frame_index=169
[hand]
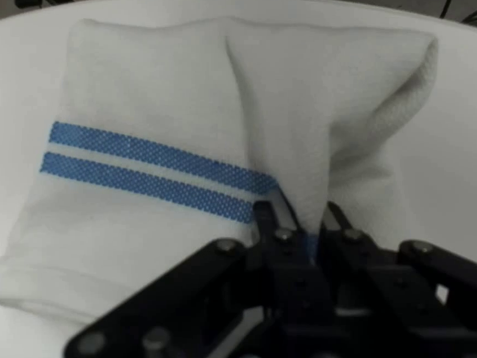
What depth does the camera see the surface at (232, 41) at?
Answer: 17.1 centimeters
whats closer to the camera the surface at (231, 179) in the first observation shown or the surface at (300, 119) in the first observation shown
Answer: The surface at (300, 119) in the first observation shown
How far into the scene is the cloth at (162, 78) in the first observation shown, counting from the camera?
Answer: 17.6 centimeters
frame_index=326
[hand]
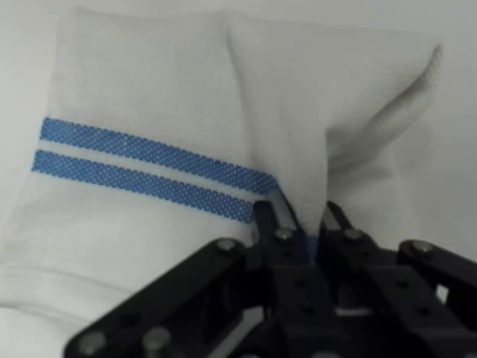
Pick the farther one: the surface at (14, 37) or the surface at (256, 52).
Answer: The surface at (14, 37)
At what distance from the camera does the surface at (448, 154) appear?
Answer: 17.5 centimeters
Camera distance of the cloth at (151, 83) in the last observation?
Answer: 19.0 centimeters
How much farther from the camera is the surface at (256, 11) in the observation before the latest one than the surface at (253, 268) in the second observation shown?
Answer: 7.0 centimeters
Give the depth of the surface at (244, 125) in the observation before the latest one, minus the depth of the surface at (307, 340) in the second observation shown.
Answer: 9.3 centimeters
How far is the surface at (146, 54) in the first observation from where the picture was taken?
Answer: 17.7 centimeters
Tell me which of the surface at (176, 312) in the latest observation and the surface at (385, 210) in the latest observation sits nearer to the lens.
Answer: The surface at (176, 312) in the latest observation
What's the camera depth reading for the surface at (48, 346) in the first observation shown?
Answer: 20.9 centimeters
